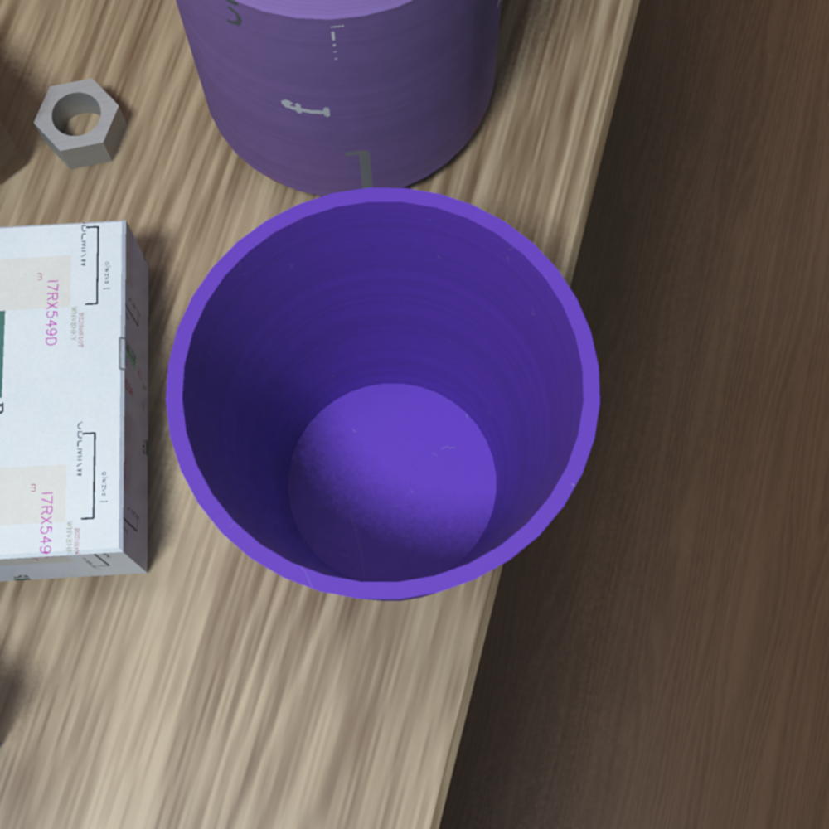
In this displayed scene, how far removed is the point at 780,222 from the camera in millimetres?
1077

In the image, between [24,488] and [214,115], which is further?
[214,115]

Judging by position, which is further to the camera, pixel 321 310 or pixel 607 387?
pixel 607 387

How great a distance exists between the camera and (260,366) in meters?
0.276

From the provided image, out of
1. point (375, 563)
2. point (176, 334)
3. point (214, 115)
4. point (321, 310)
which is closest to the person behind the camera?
point (176, 334)

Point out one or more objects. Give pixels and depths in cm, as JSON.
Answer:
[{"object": "cup", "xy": [382, 393], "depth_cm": 31.6}]

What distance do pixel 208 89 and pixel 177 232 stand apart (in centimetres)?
4.0

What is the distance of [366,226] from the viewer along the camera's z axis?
25.6 centimetres

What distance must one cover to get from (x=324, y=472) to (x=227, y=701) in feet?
0.191

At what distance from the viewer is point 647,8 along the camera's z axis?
44.83 inches

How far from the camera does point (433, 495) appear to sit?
0.308 m

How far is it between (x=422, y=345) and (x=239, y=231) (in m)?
0.067

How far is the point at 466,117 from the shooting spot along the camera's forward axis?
0.320 m

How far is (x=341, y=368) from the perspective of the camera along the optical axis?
0.304 m

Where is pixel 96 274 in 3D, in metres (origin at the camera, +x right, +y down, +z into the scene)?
(-0.074, -0.033, 0.300)

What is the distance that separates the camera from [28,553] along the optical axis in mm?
281

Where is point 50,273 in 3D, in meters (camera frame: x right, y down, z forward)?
(-0.085, -0.033, 0.300)

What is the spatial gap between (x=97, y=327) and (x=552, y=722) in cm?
72.9
